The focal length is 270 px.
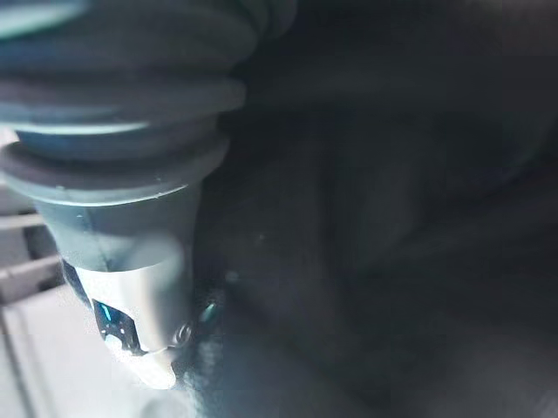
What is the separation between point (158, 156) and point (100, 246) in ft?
0.076

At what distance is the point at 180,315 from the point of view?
75 mm

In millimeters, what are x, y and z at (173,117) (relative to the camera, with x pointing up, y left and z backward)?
(17, 15, -43)

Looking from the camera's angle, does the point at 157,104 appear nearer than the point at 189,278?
Yes

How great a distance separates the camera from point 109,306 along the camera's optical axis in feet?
0.219

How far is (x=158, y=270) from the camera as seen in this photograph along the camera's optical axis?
0.061 m

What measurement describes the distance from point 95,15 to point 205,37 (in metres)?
0.015

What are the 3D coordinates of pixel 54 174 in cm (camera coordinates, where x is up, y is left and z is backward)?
(0.8, 3.4, -4.5)

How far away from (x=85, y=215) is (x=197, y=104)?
0.028 metres

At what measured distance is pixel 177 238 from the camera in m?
0.059

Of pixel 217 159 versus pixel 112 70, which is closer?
pixel 112 70

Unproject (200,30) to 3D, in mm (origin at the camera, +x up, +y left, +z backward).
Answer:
(29, 10, -41)

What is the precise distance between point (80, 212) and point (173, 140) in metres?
0.021

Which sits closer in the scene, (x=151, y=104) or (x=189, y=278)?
(x=151, y=104)

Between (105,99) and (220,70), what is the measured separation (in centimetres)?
3.2

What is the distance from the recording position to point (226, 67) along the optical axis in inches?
2.51

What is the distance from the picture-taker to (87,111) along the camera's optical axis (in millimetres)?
38

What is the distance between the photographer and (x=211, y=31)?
0.142 feet

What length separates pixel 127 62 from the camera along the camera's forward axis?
0.127 ft

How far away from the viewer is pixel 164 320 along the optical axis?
0.074m
